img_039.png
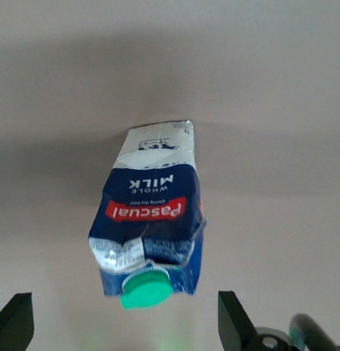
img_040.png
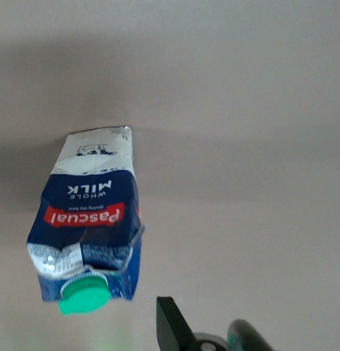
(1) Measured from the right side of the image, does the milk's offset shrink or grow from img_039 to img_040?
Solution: grow
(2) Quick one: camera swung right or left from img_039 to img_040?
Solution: right
